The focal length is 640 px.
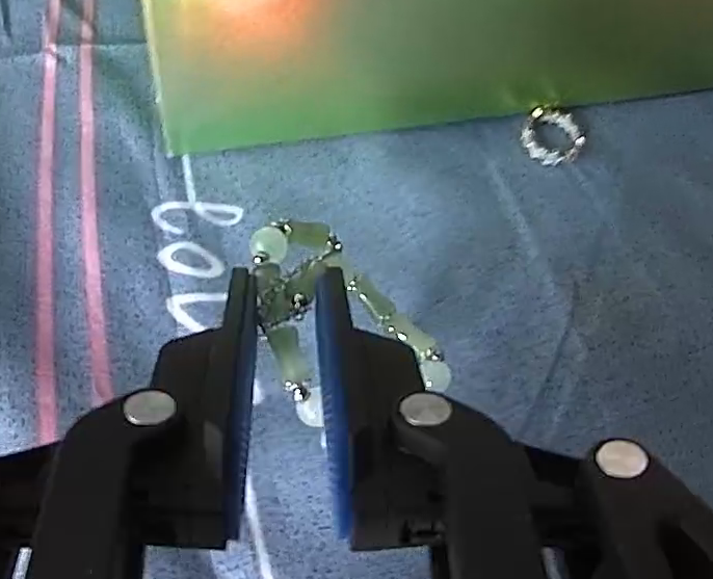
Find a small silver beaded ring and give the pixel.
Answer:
(553, 135)

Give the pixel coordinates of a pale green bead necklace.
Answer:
[371,296]

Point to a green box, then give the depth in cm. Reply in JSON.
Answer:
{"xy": [491, 26], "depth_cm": 16.8}

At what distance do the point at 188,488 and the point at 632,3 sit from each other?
0.182m

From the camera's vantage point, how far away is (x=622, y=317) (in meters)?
0.178

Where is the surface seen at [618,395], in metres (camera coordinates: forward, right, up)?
(0.165, 0.072, -0.032)

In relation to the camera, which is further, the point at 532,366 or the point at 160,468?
the point at 532,366

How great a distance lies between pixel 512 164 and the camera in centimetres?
20.2

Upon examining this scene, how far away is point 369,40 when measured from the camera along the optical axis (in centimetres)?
16.2

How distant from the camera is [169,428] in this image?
0.256 feet

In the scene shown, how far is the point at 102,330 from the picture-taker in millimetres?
159

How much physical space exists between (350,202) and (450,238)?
3.1 cm

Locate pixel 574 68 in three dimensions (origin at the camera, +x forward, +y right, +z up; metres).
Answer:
(0.194, 0.074, 0.069)

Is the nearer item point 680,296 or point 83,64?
point 680,296

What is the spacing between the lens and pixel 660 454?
6.19 inches

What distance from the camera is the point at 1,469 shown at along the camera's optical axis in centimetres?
7.3

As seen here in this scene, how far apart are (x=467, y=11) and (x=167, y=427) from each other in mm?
136

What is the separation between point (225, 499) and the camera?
0.242 ft

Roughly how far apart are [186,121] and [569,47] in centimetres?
12.1

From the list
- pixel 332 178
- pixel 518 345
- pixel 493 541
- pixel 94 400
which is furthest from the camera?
pixel 332 178
